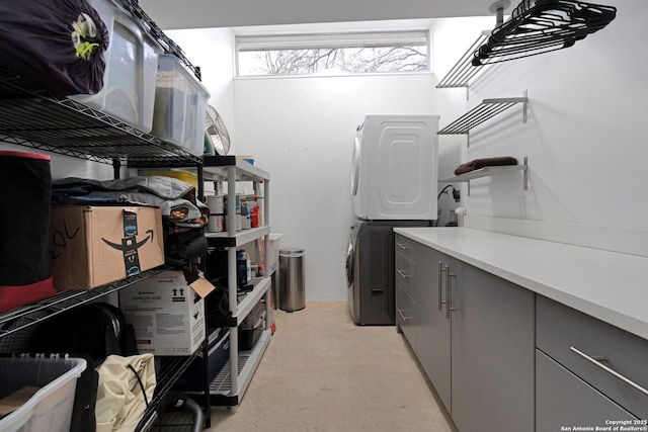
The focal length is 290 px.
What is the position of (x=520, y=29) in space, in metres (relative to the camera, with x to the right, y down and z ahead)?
(0.82, -0.78, 1.23)

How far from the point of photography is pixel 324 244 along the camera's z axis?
3.40 m

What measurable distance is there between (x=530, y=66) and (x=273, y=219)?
8.64ft

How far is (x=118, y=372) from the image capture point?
2.80 feet

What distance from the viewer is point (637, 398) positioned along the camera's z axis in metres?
0.52

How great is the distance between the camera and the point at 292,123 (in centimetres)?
336

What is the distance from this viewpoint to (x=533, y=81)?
5.42 ft

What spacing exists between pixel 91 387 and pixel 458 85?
2861 millimetres

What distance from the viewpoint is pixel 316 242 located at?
11.2 ft

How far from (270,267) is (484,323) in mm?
1818

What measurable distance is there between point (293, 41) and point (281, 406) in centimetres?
353

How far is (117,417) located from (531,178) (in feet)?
6.88

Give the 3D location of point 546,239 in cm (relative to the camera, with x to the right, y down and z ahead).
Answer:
(116, 12, 154)

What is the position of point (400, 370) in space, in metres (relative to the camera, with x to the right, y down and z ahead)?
(0.50, 1.01, 1.92)

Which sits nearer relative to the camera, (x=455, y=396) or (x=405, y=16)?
(x=455, y=396)

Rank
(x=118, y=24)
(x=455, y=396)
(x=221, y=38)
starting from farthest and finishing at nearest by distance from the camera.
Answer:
(x=221, y=38), (x=455, y=396), (x=118, y=24)

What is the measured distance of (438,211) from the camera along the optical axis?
10.1 feet

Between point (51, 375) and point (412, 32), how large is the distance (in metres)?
3.98

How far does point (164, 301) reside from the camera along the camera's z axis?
3.87 feet

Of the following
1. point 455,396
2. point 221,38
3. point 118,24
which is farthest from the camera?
point 221,38

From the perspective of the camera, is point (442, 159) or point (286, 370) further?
point (442, 159)

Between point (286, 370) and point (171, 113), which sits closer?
point (171, 113)

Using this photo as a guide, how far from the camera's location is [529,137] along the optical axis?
168 cm
